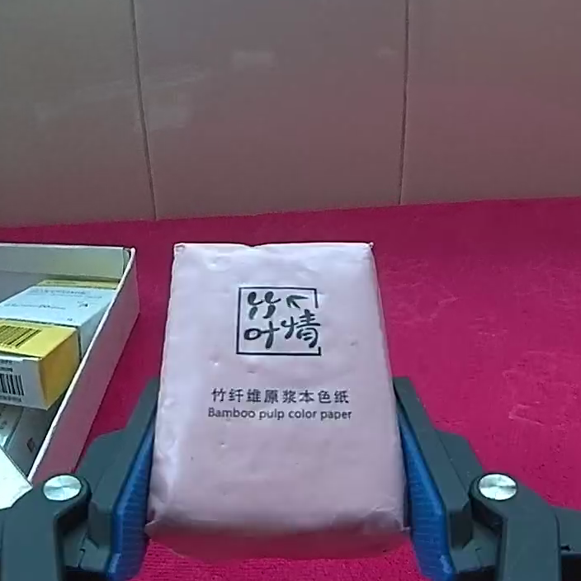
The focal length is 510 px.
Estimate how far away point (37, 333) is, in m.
0.17
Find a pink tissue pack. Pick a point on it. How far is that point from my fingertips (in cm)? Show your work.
Where the fingertips would meet: pixel (275, 388), depth ≈ 13.1 cm
Pink tissue pack: pixel (276, 386), depth ≈ 8.8 cm
Forward = object depth - fingertip depth = 8.8 - 13.1 = -4.3 cm
Right of the fingertips ≈ 0.0 cm
Down from the fingertips ≈ -1.2 cm
Distance = sqrt(forward^2 + right^2 + down^2) = sqrt((-4.3)^2 + 0.0^2 + (-1.2)^2) = 4.5 cm
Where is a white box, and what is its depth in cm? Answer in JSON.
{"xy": [111, 312], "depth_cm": 21.3}
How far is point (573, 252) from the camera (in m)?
0.31
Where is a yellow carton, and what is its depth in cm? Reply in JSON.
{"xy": [12, 361], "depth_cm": 15.5}
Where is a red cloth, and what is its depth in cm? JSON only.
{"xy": [573, 345], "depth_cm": 23.0}
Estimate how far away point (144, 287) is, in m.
0.30
